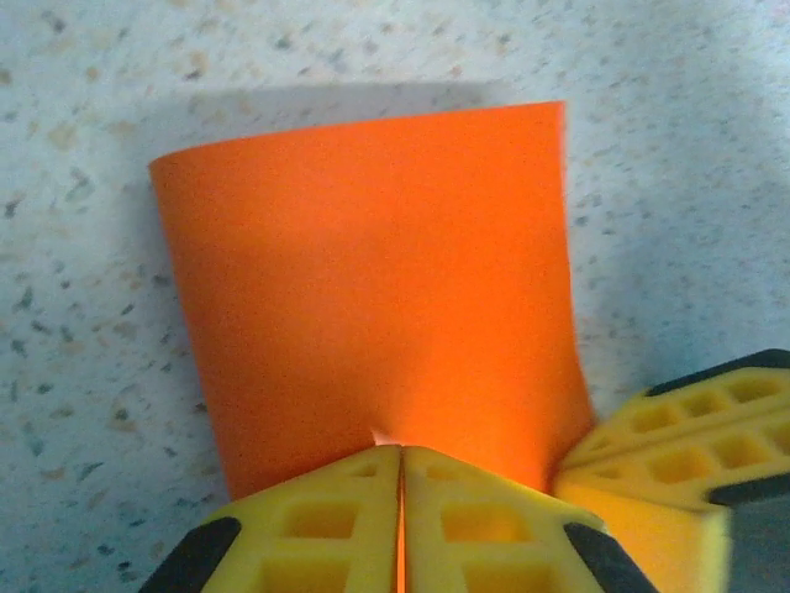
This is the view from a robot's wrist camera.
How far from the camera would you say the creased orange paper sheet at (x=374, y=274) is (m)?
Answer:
about 0.096 m
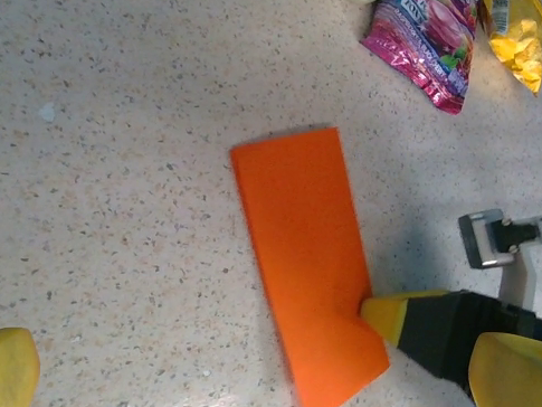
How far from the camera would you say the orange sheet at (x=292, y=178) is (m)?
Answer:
about 0.313 m
